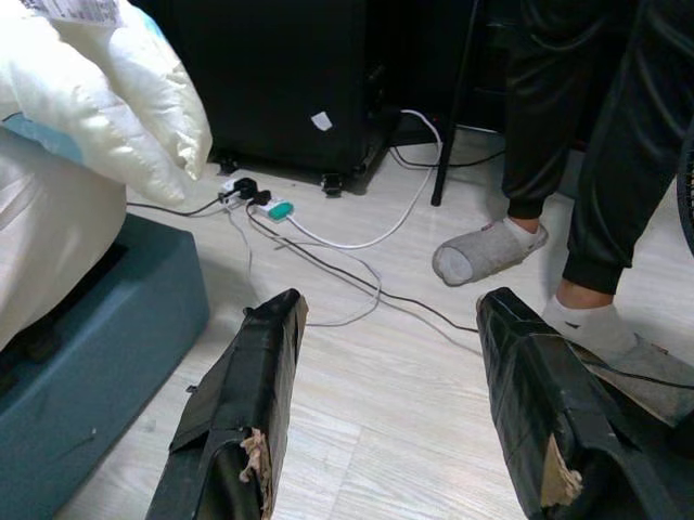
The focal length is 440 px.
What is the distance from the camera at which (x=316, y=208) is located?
0.999 metres

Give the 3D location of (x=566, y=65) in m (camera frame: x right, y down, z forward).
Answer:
(0.307, -0.263, 0.622)

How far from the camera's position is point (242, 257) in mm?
881

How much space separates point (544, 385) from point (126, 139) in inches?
15.20

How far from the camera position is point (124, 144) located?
368mm

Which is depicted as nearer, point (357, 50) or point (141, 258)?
point (141, 258)

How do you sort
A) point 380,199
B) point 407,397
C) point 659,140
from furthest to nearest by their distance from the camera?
point 380,199 → point 407,397 → point 659,140

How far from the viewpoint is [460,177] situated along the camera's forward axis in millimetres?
1095

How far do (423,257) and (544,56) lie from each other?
1.334 ft

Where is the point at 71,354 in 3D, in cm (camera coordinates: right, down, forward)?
(-29.3, 10.9, 46.4)

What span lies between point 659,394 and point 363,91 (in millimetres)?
697

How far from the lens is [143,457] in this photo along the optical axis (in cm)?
58.5

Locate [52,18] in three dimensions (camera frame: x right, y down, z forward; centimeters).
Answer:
(-22.5, -17.7, 33.6)

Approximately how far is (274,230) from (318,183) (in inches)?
7.63

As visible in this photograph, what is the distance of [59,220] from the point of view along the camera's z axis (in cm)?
41.6

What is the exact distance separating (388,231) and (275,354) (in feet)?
2.861

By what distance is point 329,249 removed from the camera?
0.899 metres

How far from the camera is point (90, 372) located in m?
0.498

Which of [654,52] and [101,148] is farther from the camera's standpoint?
[654,52]

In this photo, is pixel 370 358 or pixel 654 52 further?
pixel 370 358

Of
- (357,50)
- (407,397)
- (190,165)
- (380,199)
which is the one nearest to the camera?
(190,165)

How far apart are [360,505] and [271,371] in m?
0.554

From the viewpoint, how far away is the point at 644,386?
618 mm
